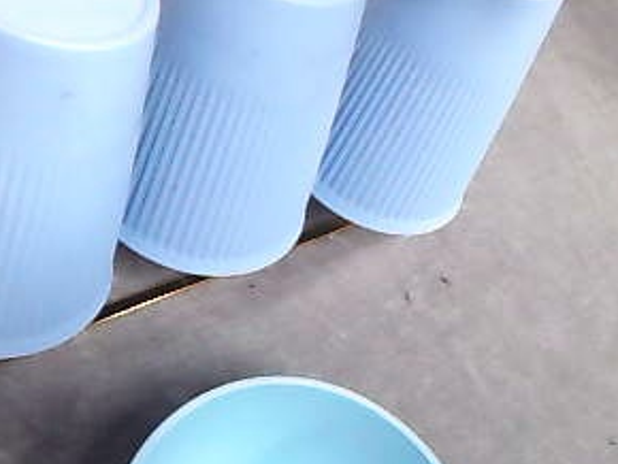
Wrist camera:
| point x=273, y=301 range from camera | 40.1 centimeters |
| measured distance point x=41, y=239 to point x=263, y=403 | 9.1 centimeters |
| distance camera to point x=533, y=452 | 40.9 centimeters |
